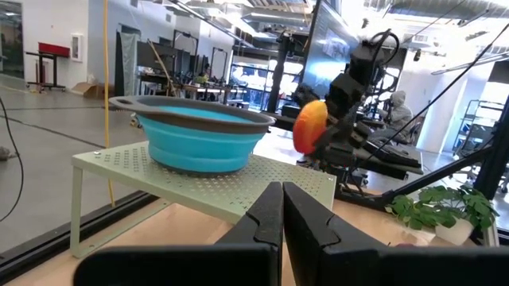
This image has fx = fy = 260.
### Q: lateral offset of the blue bowl at (203,134) from the end effector's fingertips. Answer in centimetres. Return JSON. Use signs: + is right.
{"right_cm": -7.0}

### Looking down the gripper's axis, how far ahead of the tips is the blue bowl at (203,134), in centimetres? Return JSON.
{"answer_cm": 17.8}

### my fingertips and the red-orange-yellow oblong fruit at (310,124), less than 90 cm apart? Return JSON.
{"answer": true}

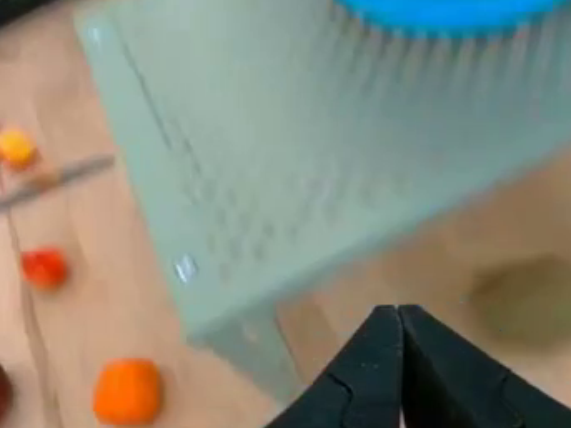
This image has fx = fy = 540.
### Q: lateral offset of the blue bowl at (418,4) from the end effector's fingertips. Answer in centimetres. Return JSON. Positive means right.
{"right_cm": 2.2}

### Looking down the gripper's axis, how far ahead of the tips is the blue bowl at (418,4), in centimetres? Return JSON.
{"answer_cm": 15.1}

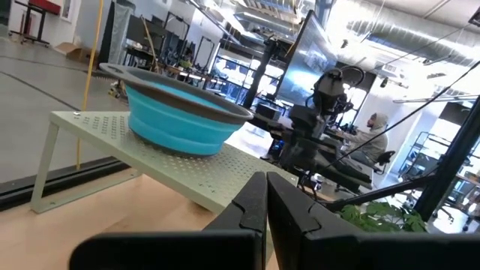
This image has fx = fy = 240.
### Q: lateral offset of the blue bowl at (184,119) from the end effector's fingertips. Answer in centimetres. Return JSON. Use signs: + is right.
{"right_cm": -7.9}

### Looking down the gripper's axis, how far ahead of the tips is the blue bowl at (184,119), in centimetres? Return JSON.
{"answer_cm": 17.9}

